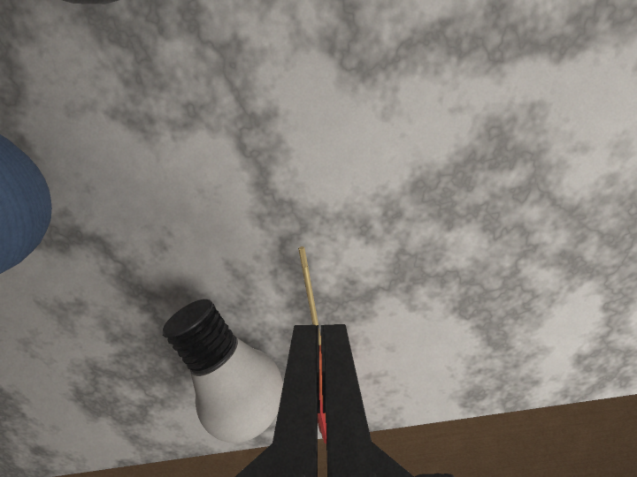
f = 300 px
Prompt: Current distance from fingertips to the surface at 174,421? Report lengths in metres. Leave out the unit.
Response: 0.170

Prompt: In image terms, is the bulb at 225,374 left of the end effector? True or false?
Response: true

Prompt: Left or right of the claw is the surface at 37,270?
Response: left

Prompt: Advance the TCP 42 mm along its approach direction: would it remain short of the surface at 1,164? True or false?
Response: false

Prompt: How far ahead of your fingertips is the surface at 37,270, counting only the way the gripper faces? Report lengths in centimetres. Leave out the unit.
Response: 6.1

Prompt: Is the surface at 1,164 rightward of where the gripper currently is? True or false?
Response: false

